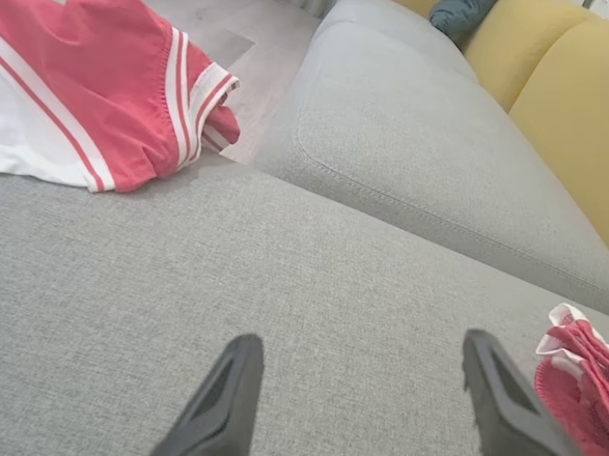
hey which is further back, point (x=49, y=439) or point (x=392, y=312)
Answer in a sentence. That's point (x=392, y=312).
Say the depth of point (x=515, y=38). I need it in mm. Answer in a sentence. It's about 1784 millimeters away.
If you measured from the camera, would point (x=19, y=385) or point (x=599, y=204) be closer? Answer in a sentence. Point (x=19, y=385) is closer.
what depth is point (x=183, y=9) at
I need it in mm. Tell me briefly. 2356 millimeters.
What is the Euclidean distance between point (x=19, y=385) and point (x=392, y=312)? I need it in mm. Tell me briefly. About 205 millimeters, straight-line.
